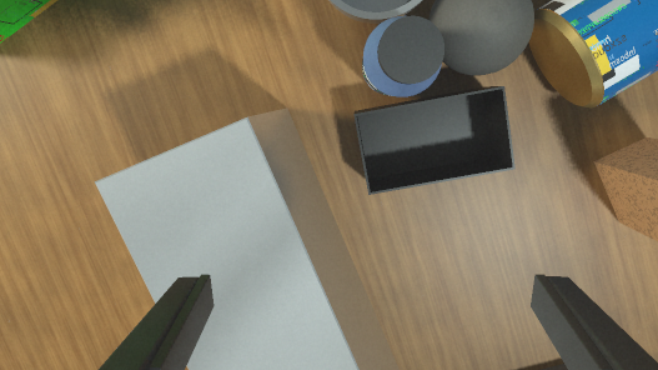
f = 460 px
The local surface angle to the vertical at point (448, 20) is 42 deg.
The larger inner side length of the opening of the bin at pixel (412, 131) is 95 millimetres.
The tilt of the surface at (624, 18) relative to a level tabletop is 13 deg.
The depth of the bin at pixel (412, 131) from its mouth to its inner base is 48 millimetres.
